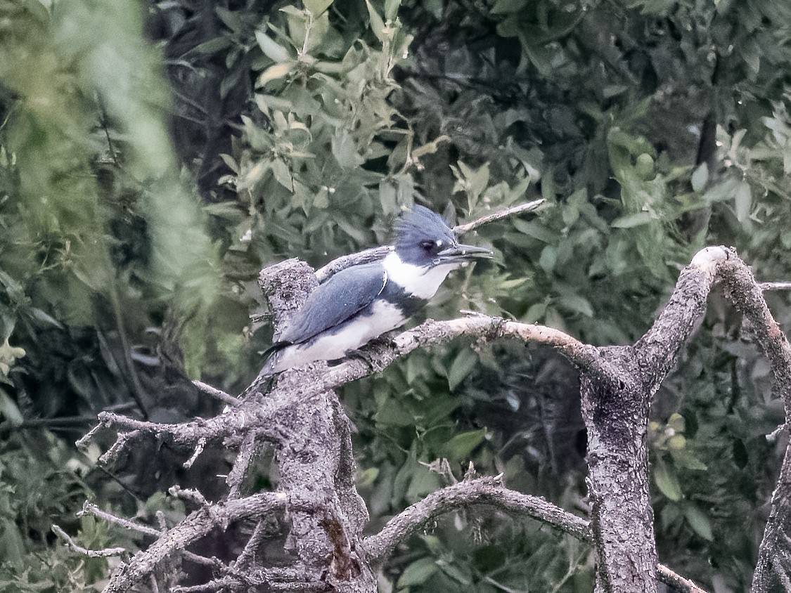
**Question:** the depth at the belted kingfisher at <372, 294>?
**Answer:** 115.4 centimeters

